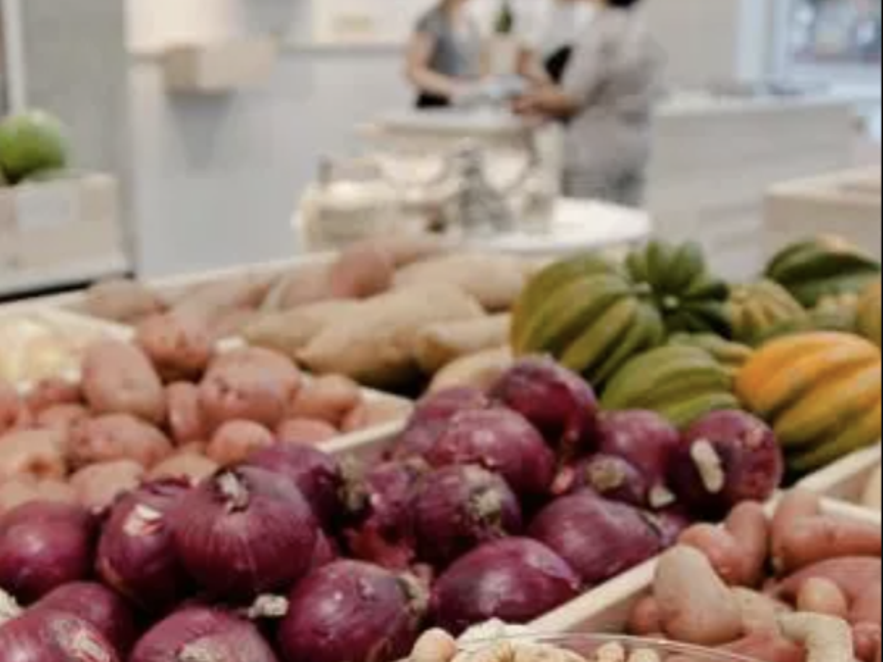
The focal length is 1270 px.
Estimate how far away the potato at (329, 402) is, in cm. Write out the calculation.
Endpoints: (292, 399), (360, 399)
Physical span ≈ 7.5 cm
Apparent span = 360 − 292 = 68 px
Depth = focal length × physical span ÷ apparent span = 1270 × 7.5 ÷ 68 = 140.1 cm
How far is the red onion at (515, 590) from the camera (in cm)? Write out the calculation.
Endpoints: (431, 605), (581, 581)
Physical span ≈ 10.9 cm
Apparent span = √((581 − 431)² + (605 − 581)²) = 152 px
Depth = focal length × physical span ÷ apparent span = 1270 × 10.9 ÷ 152 = 91.1 cm
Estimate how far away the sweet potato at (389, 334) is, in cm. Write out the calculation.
Endpoints: (295, 355), (484, 312)
Physical span ≈ 24.6 cm
Apparent span = √((484 − 295)² + (355 − 312)²) = 194 px
Depth = focal length × physical span ÷ apparent span = 1270 × 24.6 ÷ 194 = 161.0 cm
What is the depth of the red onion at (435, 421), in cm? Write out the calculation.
Endpoints: (390, 456), (477, 389)
Physical span ≈ 10.1 cm
Apparent span = √((477 − 390)² + (456 − 389)²) = 110 px
Depth = focal length × physical span ÷ apparent span = 1270 × 10.1 ÷ 110 = 116.6 cm
